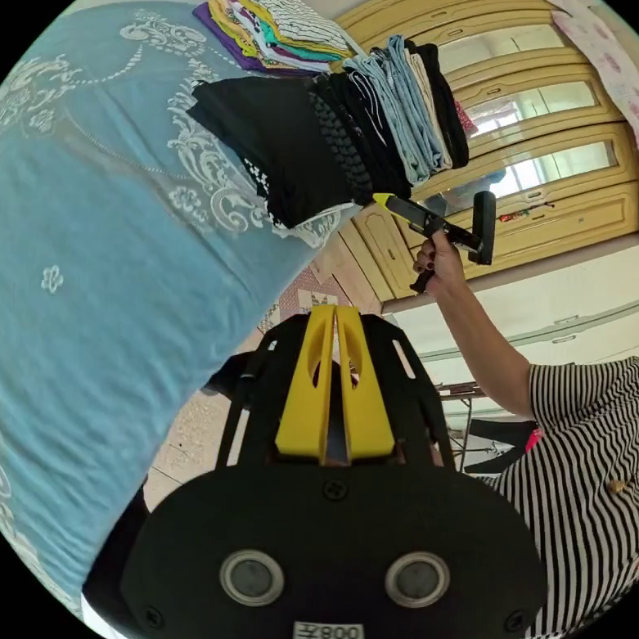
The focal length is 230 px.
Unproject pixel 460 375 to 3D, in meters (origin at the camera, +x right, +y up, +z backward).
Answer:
(1.312, -0.537, -1.868)

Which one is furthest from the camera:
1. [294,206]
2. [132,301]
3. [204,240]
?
[294,206]

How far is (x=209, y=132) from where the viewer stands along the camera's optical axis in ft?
0.857

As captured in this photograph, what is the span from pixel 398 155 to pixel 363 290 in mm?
1188

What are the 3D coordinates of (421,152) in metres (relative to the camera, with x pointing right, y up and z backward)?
(0.249, 0.417, -0.445)

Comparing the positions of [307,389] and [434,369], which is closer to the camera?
[307,389]

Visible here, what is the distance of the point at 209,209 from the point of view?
250 millimetres

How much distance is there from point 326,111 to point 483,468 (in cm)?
325.3

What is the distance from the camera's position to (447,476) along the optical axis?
0.046 m

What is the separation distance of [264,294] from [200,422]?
0.606 m

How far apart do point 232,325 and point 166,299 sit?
81 millimetres

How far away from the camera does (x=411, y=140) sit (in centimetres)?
43.3

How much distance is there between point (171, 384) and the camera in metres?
0.185

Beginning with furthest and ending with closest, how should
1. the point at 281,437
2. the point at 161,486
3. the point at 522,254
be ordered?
1. the point at 522,254
2. the point at 161,486
3. the point at 281,437

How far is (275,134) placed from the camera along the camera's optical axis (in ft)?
1.039

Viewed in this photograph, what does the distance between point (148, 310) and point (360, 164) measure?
0.561 m

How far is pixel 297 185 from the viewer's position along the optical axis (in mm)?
331

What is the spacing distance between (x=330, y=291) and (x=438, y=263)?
3.422ft

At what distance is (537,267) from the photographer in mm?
1009

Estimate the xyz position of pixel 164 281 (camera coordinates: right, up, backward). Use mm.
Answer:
(-155, 37, -198)

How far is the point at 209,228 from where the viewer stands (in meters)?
0.246

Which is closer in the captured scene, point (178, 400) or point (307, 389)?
point (307, 389)

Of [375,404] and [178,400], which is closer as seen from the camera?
[375,404]
